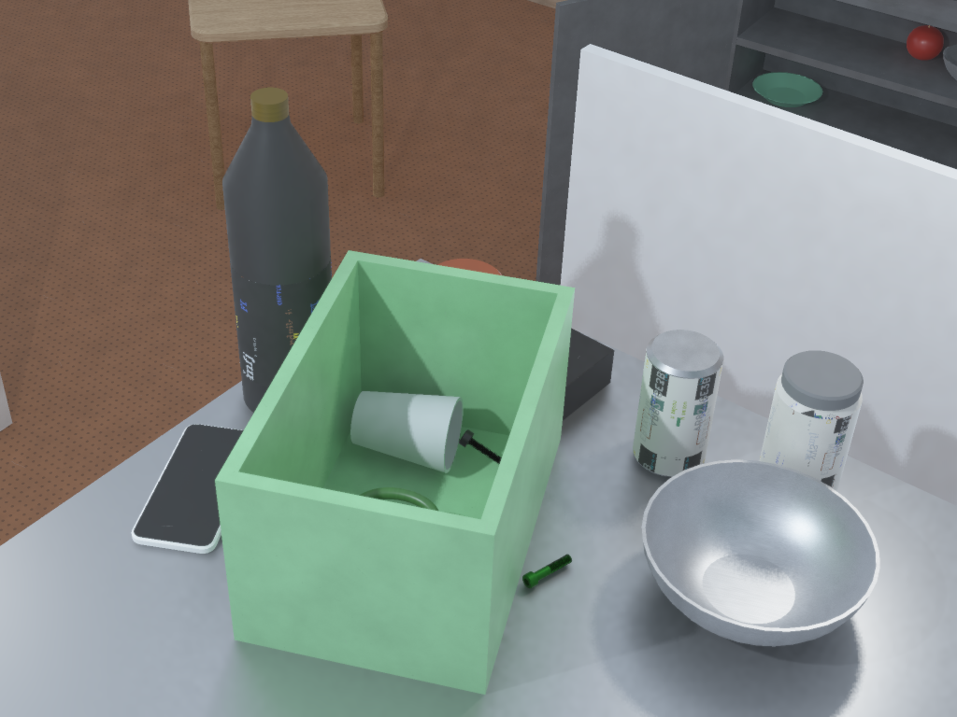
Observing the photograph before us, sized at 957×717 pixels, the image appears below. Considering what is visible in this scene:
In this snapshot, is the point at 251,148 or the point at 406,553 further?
the point at 251,148

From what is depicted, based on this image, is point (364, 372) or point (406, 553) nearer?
point (406, 553)

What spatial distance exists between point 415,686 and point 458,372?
0.999ft

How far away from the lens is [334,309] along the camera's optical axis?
1108 mm

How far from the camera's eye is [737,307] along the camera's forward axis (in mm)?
1633

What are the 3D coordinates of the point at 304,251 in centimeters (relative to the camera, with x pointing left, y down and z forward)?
(14.7, -9.0, 113.5)

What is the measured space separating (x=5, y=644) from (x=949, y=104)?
6.811 ft

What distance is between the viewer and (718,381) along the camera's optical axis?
114.8 cm

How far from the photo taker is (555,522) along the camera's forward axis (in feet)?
3.779

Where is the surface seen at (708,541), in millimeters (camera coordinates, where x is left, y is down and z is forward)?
(-194, 154, 1128)

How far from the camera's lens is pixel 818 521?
111.8 cm

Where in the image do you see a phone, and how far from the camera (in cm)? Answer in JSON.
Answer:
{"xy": [188, 493], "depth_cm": 115.3}

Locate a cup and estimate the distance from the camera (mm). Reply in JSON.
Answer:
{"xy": [409, 427], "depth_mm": 1156}

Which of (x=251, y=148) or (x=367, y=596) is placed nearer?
(x=367, y=596)

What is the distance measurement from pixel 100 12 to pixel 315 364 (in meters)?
3.330

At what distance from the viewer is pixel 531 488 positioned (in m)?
1.071

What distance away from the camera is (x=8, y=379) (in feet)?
8.857

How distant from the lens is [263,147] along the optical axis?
109.0 cm

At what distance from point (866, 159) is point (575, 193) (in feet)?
1.314
